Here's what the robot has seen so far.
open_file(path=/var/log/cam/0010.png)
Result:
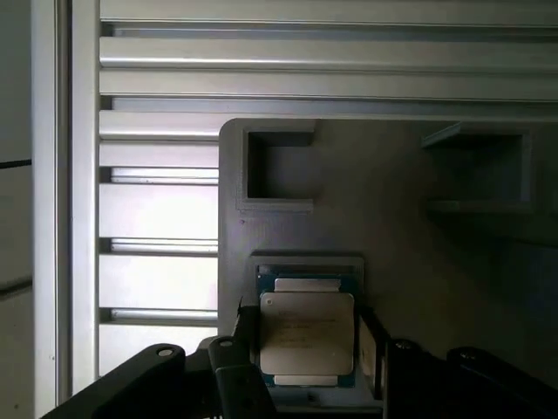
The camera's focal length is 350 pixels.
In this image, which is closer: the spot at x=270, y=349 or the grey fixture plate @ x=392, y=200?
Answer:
The spot at x=270, y=349 is nearer the lens.
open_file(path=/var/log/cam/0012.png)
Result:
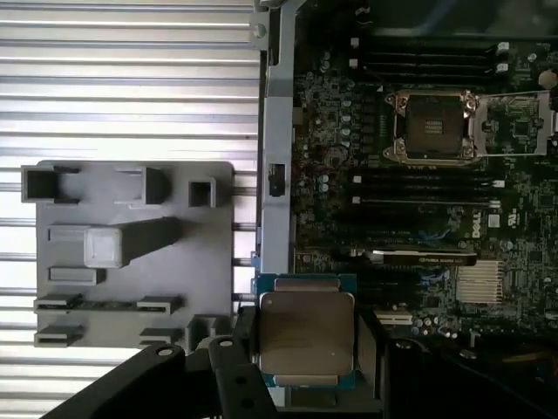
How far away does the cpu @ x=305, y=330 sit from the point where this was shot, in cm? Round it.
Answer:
About 16 centimeters.
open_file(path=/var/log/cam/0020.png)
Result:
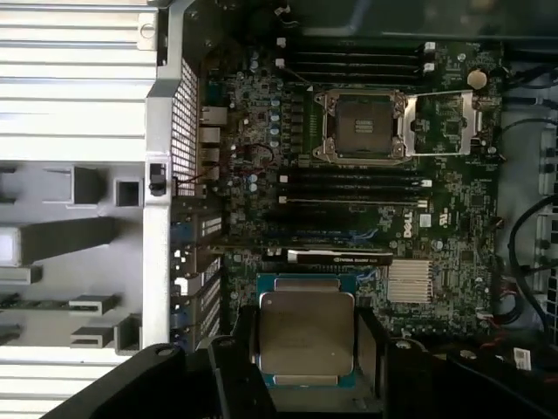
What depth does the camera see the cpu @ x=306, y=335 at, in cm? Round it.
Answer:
Looks like 16 centimeters.
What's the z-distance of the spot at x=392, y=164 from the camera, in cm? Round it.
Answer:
Looks like 35 centimeters.
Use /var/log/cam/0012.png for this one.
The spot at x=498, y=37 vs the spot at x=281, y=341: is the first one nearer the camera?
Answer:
No
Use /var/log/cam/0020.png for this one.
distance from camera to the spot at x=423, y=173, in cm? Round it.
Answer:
It's roughly 36 centimeters from the lens.
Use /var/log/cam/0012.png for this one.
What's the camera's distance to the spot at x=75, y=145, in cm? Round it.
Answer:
About 38 centimeters from the camera.
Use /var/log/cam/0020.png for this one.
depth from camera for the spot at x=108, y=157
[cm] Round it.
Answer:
38 centimeters.
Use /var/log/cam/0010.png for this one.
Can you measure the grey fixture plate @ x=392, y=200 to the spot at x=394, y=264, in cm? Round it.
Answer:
Best guess: 3 centimeters.
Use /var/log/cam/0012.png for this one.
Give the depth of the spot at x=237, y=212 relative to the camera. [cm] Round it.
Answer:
Roughly 38 centimeters from the viewpoint.
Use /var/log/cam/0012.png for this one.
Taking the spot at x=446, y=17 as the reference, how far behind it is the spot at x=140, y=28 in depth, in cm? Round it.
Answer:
by 6 centimeters
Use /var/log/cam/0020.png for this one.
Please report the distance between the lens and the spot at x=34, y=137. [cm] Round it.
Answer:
That's 38 centimeters.
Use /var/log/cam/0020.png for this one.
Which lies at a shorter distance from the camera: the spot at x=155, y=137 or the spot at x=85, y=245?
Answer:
It's the spot at x=155, y=137.
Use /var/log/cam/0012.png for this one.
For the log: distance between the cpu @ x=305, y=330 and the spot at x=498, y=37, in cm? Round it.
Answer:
Roughly 36 centimeters.
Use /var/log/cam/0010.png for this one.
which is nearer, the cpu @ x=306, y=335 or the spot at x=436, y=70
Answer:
It's the cpu @ x=306, y=335.
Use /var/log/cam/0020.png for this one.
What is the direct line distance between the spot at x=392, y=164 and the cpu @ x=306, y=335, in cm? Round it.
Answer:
My estimate is 25 centimeters.
